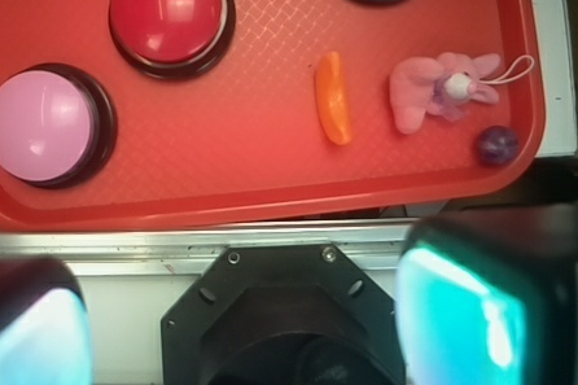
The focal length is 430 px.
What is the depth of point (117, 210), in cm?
29.1
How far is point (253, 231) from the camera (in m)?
0.290
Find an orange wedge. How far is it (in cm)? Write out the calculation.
Position in the image: (332, 96)
Endpoints: (325, 55), (338, 144)
Span in pixels = sqrt((338 - 325)^2 + (144 - 55)^2) = 90 px
Actual span ≈ 5.9 cm
Depth = focal length * actual span / span in pixels = 430 * 5.9 / 90 = 28.2 cm
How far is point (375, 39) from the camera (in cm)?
30.5
